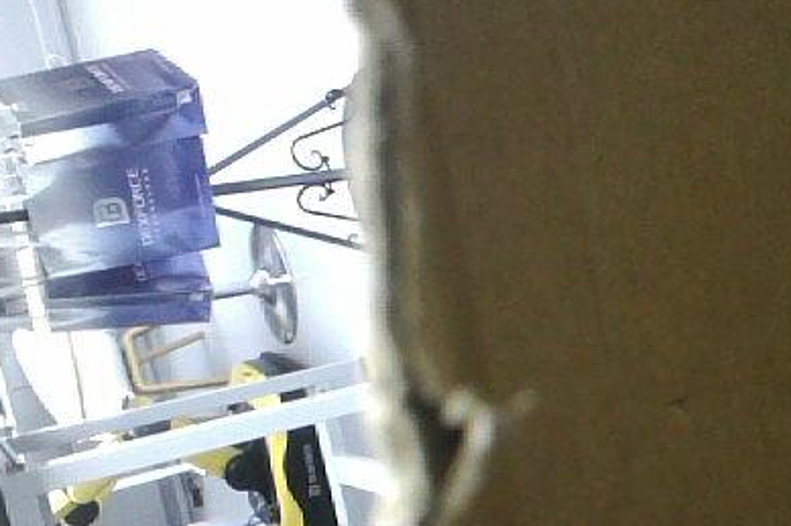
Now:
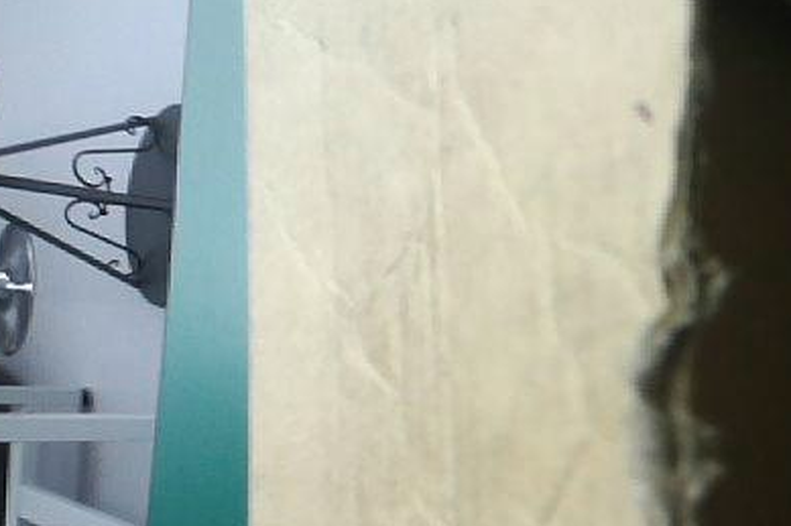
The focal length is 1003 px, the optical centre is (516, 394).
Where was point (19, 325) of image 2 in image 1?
[289, 315]
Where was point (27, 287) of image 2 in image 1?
[286, 278]
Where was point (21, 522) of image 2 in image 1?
[344, 488]
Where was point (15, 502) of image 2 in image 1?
[333, 472]
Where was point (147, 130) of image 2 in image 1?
[346, 101]
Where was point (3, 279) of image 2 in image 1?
[263, 276]
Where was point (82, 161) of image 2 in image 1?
[298, 148]
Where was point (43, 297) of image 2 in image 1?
[302, 284]
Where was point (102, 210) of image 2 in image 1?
[329, 189]
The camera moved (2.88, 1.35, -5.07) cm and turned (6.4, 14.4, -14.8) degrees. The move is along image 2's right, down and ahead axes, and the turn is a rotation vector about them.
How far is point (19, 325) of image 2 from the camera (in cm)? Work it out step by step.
Same point in image 1: (289, 315)
Lens distortion: small
Without the rotation = (289, 315) rotated by (-6.4, -14.4, 14.8) degrees = (23, 330)
Shift in y = 330 - 325 = 5 px, too small to triangulate
Depth by eye ~ 313.8 cm
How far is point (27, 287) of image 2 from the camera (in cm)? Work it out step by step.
Same point in image 1: (286, 278)
Lens distortion: small
Without the rotation = (286, 278) rotated by (-6.4, -14.4, 14.8) degrees = (32, 291)
Shift in x = 32 - 27 = 5 px, too small to triangulate
Depth by eye ~ 310.6 cm
